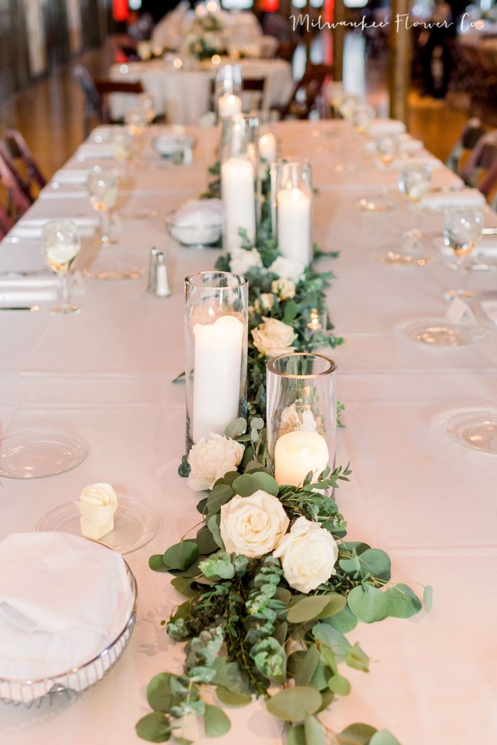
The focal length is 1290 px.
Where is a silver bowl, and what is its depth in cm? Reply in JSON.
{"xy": [194, 234], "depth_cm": 303.1}
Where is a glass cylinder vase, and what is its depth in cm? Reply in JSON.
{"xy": [215, 351], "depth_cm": 182.2}
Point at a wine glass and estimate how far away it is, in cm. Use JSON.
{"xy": [61, 256], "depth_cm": 253.9}
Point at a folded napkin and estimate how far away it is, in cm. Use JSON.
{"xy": [41, 222], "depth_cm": 328.8}
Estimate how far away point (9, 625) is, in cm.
149.0
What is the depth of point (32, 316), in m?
2.55
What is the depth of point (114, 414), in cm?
207.8
